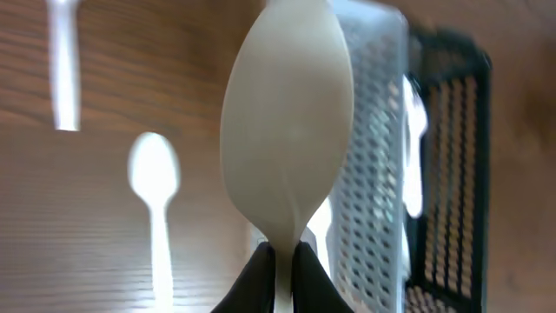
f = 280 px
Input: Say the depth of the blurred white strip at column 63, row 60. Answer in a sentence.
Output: In camera coordinates, the blurred white strip at column 63, row 60 has a depth of 231 mm.
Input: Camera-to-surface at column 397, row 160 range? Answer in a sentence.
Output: From where the picture was taken, the surface at column 397, row 160 is about 253 mm away.
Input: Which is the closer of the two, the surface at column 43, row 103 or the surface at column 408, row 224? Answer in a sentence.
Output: For the surface at column 43, row 103 versus the surface at column 408, row 224, closer to the camera is the surface at column 43, row 103.
